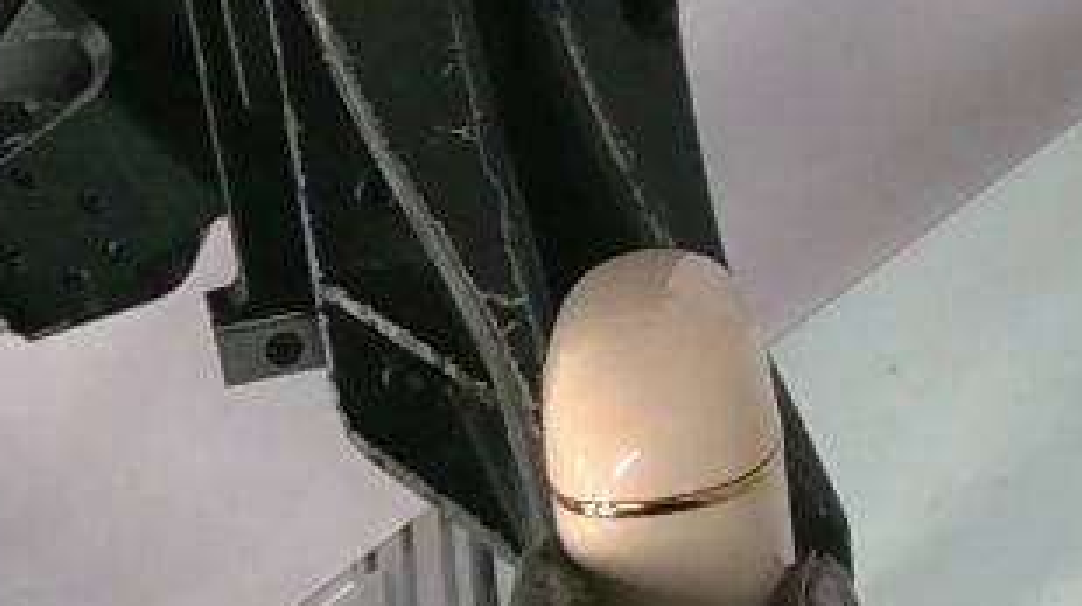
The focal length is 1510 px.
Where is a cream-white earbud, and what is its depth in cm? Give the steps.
Position in the image: (663, 422)
Endpoints: (558, 504), (781, 479)
Size in pixels = sqrt((781 - 558)^2 + (504 - 479)^2) = 224 px
True size: about 2.0 cm
Depth = focal length * true size / size in pixels = 1510 * 2.0 / 224 = 13.5 cm
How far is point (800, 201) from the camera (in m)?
0.839
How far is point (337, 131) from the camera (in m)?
0.208
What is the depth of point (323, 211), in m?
0.214
